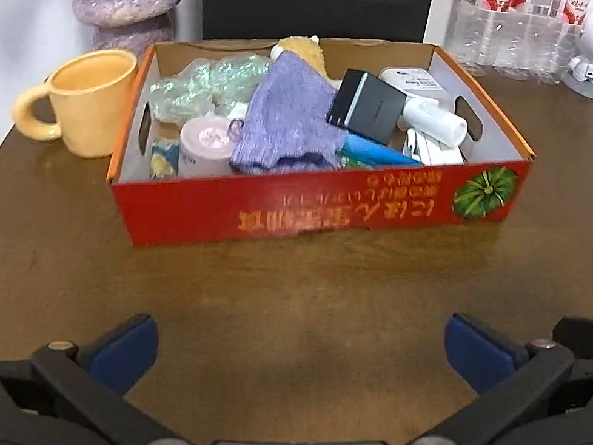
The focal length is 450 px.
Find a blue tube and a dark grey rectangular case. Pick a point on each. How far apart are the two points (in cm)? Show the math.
Blue tube: at (378, 153), depth ≈ 37.2 cm
Dark grey rectangular case: at (365, 108), depth ≈ 39.0 cm
Difference across the image ≈ 4.2 cm
Depth difference = 39.0 − 37.2 = 1.8 cm
Distance = √(difference across the image² + depth difference²) = √(4.2² + 1.8²) = 4.6 cm
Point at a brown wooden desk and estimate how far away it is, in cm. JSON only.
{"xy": [308, 283], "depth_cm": 32.5}
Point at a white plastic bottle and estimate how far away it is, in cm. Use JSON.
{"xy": [432, 116], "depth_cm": 39.6}
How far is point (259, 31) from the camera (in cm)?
47.3
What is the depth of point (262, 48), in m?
0.464
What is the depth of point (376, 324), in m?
0.301
